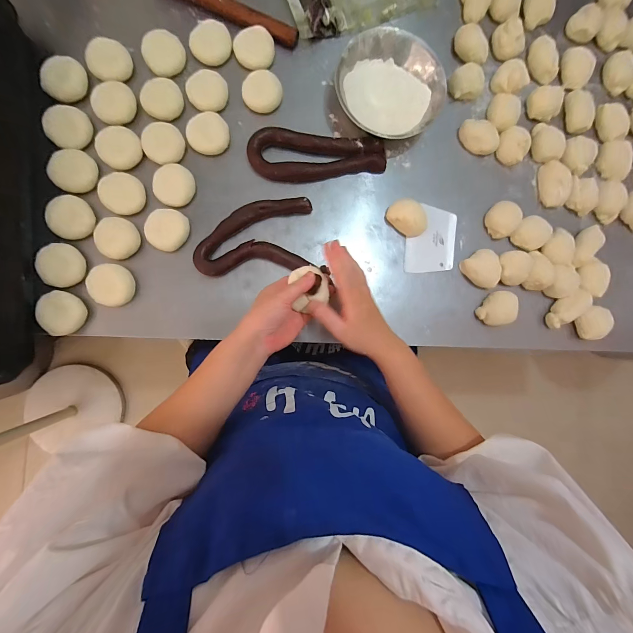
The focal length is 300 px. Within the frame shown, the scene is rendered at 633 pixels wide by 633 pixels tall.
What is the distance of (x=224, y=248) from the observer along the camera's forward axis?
1.661 ft

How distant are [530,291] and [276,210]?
497mm

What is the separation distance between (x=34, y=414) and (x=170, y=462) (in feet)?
4.323

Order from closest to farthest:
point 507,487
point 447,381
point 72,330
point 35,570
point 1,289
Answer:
point 35,570
point 507,487
point 1,289
point 72,330
point 447,381

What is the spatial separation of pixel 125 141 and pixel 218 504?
554 millimetres

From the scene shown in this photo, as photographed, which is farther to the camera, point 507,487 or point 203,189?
point 203,189

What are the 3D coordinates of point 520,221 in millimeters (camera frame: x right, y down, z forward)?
(376, -175, 555)

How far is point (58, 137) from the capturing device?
0.488m

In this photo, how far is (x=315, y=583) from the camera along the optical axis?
147mm

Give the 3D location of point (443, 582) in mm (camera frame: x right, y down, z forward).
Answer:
(66, 139, 157)

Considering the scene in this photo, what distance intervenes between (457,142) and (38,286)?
0.789 m

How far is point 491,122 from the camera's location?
56.6cm

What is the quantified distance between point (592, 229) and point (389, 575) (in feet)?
2.320

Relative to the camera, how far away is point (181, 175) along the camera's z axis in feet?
1.630

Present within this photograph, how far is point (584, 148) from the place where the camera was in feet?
1.884

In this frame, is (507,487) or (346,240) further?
(346,240)

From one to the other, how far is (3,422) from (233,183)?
1.448m

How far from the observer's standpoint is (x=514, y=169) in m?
0.576

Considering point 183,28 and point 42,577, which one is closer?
point 42,577

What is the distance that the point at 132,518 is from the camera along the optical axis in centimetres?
23.4

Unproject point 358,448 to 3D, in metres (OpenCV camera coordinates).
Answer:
(0.036, 0.112, 0.256)

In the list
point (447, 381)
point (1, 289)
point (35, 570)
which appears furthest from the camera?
point (447, 381)

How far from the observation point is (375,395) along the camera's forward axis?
467 mm
